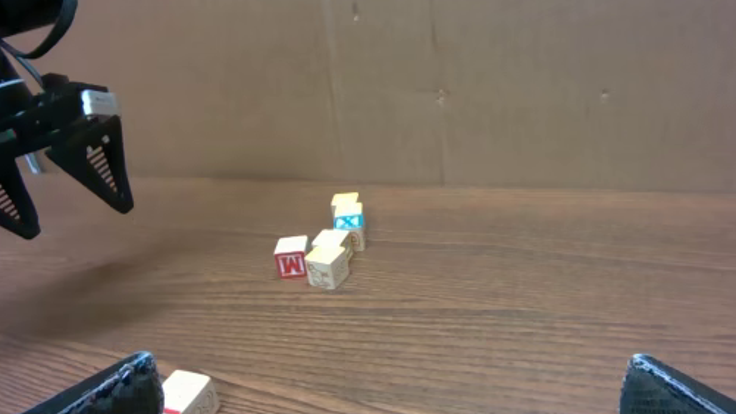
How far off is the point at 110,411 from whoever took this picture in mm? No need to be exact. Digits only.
80
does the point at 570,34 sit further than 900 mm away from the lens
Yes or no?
No
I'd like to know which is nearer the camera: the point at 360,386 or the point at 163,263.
point at 360,386
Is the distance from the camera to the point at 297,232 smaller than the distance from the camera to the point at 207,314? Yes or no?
No
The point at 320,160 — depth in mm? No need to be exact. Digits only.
708
